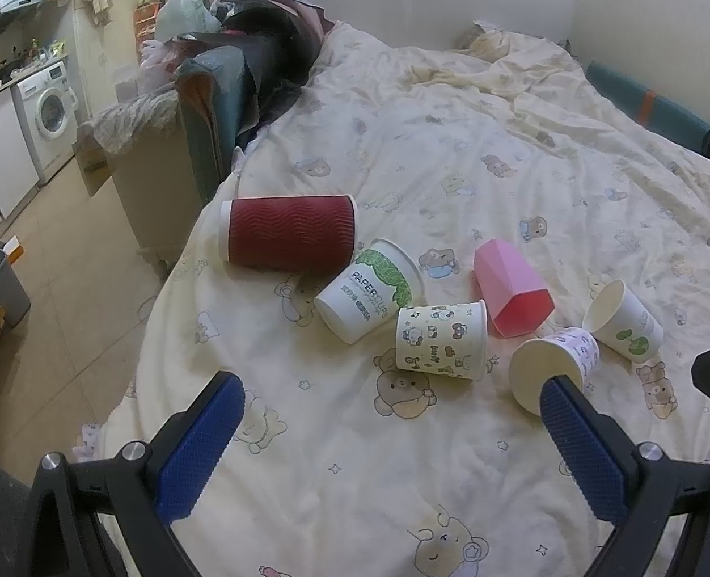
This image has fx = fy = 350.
> What's the depth to point (x=255, y=470)?
Maybe 211 millimeters.
> Tell me the distance from the camera to point (x=342, y=290).
Maybe 295 millimeters.
> Work out how far point (x=476, y=276) is from point (x=332, y=285).
Best guess: 171 millimeters.
